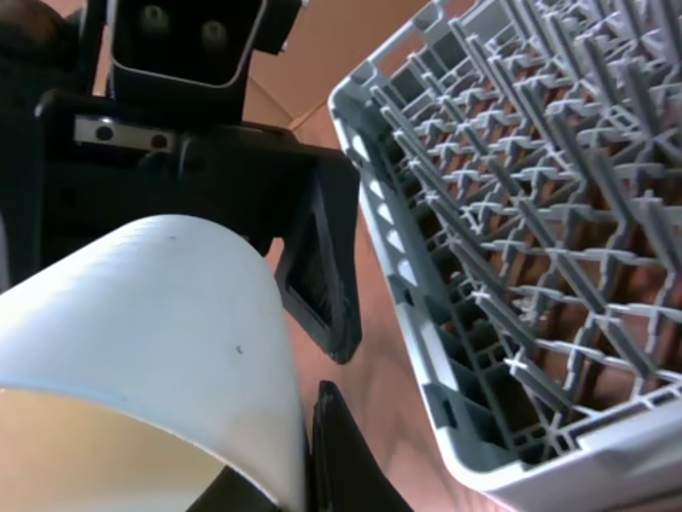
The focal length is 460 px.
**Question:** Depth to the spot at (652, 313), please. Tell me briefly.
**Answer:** That's 12.2 in.

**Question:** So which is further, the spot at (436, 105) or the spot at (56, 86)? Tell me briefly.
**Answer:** The spot at (436, 105), by depth.

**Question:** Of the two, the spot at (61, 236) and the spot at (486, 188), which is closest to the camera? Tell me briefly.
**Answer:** The closer one is the spot at (61, 236).

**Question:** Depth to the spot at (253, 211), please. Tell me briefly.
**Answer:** Around 7.6 in.

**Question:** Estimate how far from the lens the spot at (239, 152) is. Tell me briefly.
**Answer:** 6.8 in from the camera.

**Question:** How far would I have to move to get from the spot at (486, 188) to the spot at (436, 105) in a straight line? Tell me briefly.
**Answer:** I'd say 6.0 in.

